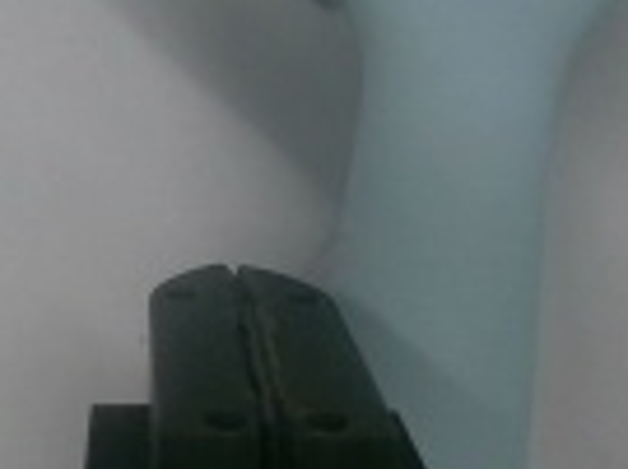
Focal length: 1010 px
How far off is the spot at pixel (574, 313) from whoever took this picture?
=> Approx. 14 centimeters.
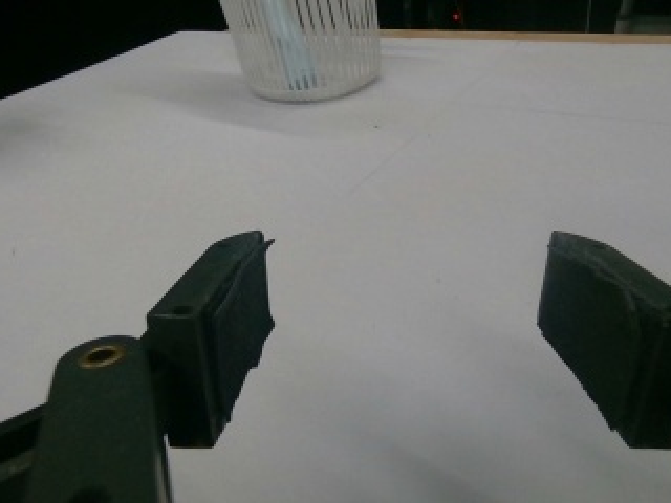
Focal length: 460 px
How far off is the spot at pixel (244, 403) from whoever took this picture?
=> Approx. 16 centimeters.
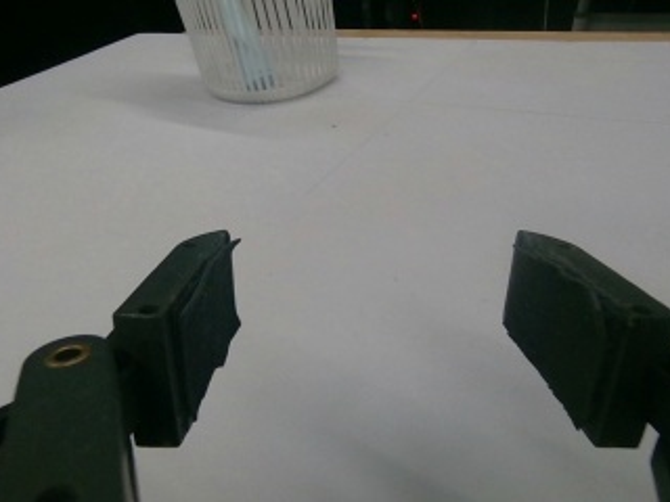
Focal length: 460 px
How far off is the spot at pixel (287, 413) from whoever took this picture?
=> Approx. 15 centimeters.
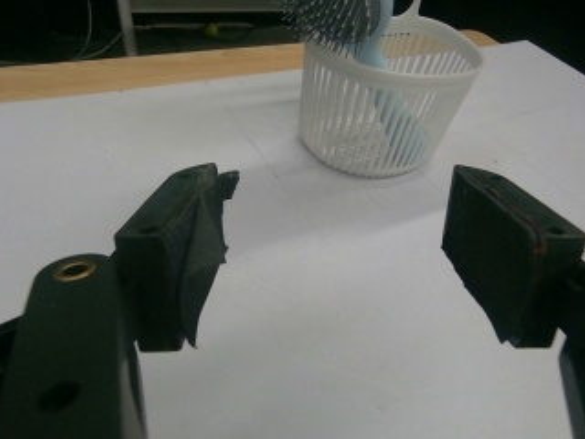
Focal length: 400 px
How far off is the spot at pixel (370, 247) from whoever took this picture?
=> Approx. 27 centimeters.
